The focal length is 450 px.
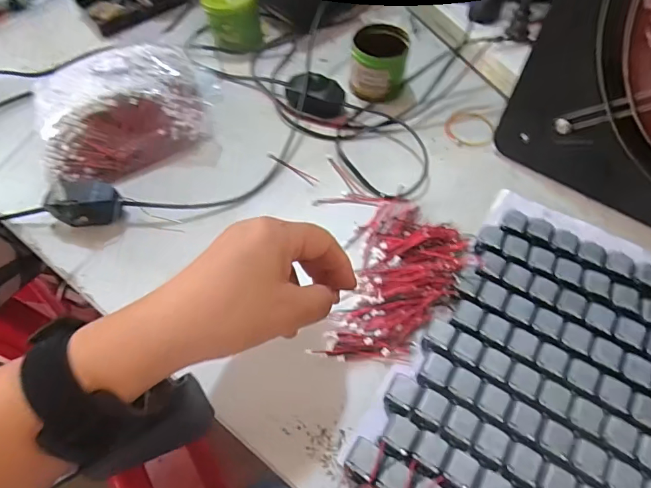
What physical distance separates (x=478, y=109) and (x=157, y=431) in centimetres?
39.1

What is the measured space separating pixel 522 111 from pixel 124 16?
454 mm

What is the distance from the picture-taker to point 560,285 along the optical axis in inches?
12.72

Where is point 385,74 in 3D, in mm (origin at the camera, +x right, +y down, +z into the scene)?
(56, -159, 419)

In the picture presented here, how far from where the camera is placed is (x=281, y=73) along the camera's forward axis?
459mm

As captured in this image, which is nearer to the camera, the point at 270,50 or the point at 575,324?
the point at 575,324

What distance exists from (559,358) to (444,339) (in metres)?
0.07

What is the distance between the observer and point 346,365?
31.0 centimetres

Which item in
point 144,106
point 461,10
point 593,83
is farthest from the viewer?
point 461,10

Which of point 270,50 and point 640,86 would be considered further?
point 270,50

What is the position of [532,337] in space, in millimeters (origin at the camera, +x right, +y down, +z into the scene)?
(140, 64, 303)

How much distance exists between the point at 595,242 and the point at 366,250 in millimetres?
178

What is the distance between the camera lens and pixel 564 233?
1.140ft

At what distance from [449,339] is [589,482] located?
10.9 cm

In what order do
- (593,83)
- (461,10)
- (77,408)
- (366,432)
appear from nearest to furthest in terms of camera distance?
(77,408) → (366,432) → (593,83) → (461,10)

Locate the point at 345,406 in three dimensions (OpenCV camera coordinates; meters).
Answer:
(0.013, 0.108, 0.296)

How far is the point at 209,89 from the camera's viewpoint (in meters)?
0.46

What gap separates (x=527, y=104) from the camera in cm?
36.5

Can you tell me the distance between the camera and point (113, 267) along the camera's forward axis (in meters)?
0.36

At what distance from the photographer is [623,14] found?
11.45 inches

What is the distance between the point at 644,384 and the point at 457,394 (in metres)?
0.12

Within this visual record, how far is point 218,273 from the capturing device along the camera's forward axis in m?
0.22

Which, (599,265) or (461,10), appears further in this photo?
(461,10)
